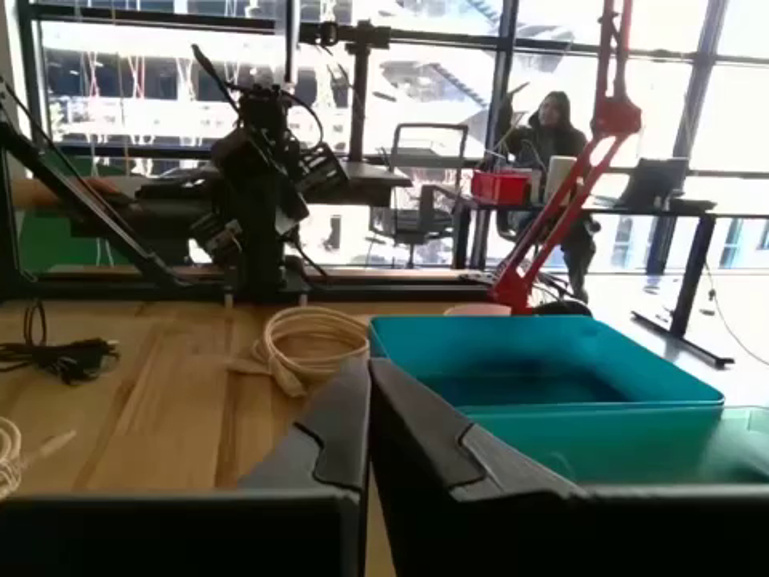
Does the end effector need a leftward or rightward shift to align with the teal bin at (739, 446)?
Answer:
right
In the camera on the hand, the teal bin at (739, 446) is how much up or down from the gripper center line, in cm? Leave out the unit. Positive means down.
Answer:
20.2
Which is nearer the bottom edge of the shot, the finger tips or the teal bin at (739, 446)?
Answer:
the teal bin at (739, 446)
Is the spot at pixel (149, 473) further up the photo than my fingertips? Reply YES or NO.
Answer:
NO
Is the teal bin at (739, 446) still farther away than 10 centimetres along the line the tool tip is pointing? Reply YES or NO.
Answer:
YES
